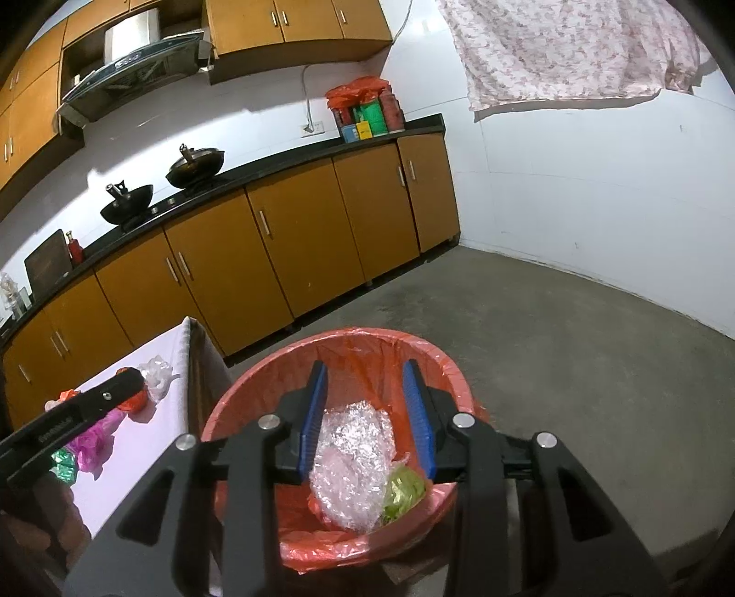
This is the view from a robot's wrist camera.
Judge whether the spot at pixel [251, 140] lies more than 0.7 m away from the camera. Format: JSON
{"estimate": true}
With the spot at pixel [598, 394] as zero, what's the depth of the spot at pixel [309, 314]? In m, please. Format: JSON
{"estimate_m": 0.807}
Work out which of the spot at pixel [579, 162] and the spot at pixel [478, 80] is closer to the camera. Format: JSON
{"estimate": "spot at pixel [579, 162]"}
